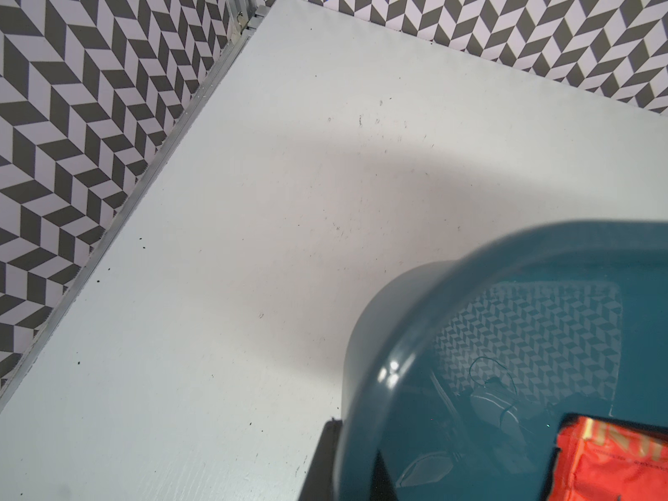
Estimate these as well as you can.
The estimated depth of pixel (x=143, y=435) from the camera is 9.2 inches.
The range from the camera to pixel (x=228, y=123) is 14.4 inches.
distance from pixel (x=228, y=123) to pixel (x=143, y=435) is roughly 13.3 inches
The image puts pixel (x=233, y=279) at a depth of 11.4 inches.
